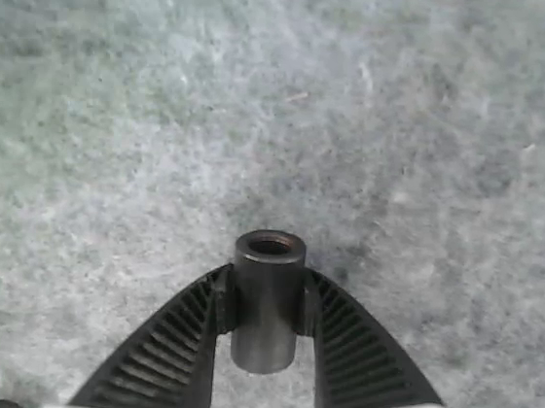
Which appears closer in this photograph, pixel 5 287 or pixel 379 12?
pixel 379 12

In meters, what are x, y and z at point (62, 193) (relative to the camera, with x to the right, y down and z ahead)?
(-0.058, -0.003, 0.125)

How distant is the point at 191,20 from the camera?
114 millimetres

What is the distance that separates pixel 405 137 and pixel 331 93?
23 mm

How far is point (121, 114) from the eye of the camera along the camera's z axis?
12.0 cm

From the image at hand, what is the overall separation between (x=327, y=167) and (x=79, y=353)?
0.094 m

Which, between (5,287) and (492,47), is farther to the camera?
(5,287)

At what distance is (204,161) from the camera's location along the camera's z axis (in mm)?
121

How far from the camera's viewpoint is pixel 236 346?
11.9cm

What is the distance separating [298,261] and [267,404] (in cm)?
5.7

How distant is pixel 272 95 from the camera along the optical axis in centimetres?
11.7

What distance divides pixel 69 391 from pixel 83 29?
106 millimetres

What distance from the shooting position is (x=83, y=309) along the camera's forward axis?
0.437ft

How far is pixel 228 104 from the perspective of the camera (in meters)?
0.118

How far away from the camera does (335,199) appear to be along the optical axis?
0.401ft

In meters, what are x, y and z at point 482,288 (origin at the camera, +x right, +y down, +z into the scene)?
(0.061, 0.025, 0.126)
